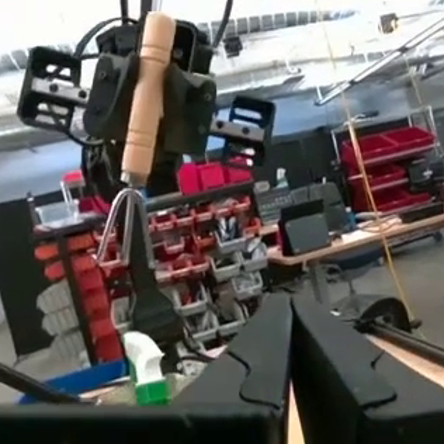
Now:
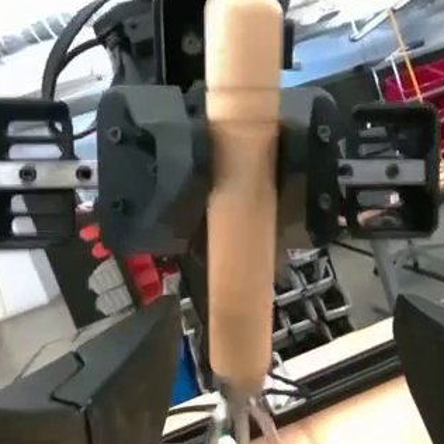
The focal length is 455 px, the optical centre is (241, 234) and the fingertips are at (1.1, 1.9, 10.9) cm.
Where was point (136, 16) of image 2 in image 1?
[124, 34]
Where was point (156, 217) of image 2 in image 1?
[111, 110]
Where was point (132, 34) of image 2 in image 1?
[119, 44]
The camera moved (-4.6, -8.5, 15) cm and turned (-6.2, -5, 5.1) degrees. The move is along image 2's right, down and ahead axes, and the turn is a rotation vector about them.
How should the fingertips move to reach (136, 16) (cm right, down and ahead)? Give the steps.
In image 1: (124, 34)
Lens distortion: too large to triangulate
Depth by eye ≈ 23.5 cm
Right of the camera = (x - centre x) * depth / focal length = (136 - 241) * 23.5 / 455 = -5.4 cm
Down from the camera = (y - centre y) * depth / focal length = (16 - 234) * 23.5 / 455 = -11.3 cm
From the fingertips = (right, down, depth) - fingertips = (-5.4, -11.3, 23.5) - (1.1, 1.9, 10.9) = (-6.5, -13.2, 12.6) cm
If I closed now, would that point be between the fingertips? no
